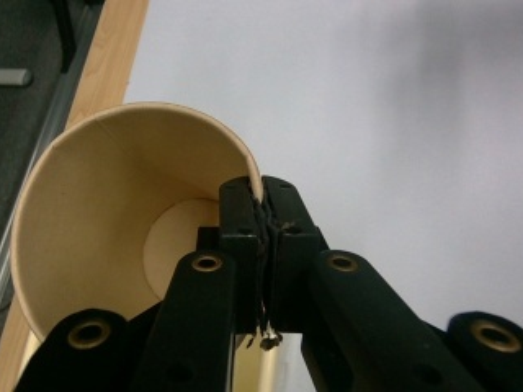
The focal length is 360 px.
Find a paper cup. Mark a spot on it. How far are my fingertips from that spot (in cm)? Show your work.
Where the fingertips would meet: pixel (251, 219), depth ~ 11.4 cm
Paper cup: pixel (118, 200), depth ~ 15.8 cm
Forward = object depth - fingertip depth = 15.8 - 11.4 = 4.4 cm
Right of the fingertips ~ -5.5 cm
Down from the fingertips ~ -0.6 cm
Straight-line distance = sqrt(forward**2 + right**2 + down**2) = sqrt(4.4**2 + (-5.5)**2 + (-0.6)**2) = 7.1 cm
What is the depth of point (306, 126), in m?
0.396
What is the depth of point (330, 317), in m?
0.063
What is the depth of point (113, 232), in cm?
16.3
